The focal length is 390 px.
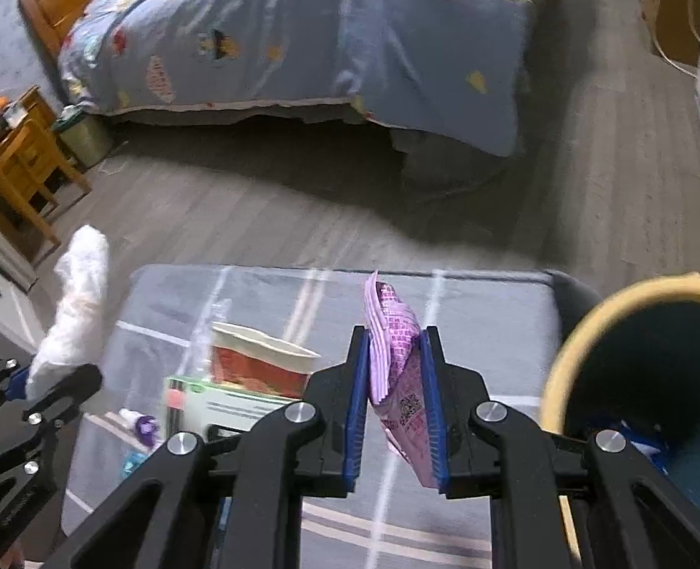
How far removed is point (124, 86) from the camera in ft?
3.470

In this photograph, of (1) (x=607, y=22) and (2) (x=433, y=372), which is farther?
(1) (x=607, y=22)

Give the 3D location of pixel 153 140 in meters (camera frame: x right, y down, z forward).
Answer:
(-0.803, -0.547, 1.312)

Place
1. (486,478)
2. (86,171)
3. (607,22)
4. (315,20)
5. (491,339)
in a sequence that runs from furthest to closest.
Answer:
(86,171) > (607,22) > (315,20) > (491,339) > (486,478)

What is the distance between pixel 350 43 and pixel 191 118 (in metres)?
0.760

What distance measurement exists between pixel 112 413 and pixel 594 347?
1.667 ft

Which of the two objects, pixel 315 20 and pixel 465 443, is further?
pixel 315 20

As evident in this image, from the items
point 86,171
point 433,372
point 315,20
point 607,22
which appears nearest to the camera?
point 433,372

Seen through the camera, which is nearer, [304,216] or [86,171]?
[304,216]

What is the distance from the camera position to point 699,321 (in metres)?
0.241

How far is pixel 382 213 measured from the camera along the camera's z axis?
2.451ft

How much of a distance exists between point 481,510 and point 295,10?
73.0 cm

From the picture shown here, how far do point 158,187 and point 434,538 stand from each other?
1.182 m

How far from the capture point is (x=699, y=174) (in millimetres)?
555

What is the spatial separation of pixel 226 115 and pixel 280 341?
883 mm

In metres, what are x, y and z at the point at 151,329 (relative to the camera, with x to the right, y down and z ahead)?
(-0.252, 0.060, 0.438)

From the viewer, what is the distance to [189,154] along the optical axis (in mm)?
1130

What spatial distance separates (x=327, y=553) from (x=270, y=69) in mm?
768

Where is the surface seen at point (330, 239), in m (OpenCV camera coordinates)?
(-0.038, -0.088, 0.749)

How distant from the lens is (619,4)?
110.0 cm

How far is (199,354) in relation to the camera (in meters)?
0.398

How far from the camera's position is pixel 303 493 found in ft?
0.234

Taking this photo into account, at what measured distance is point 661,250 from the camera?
0.515m
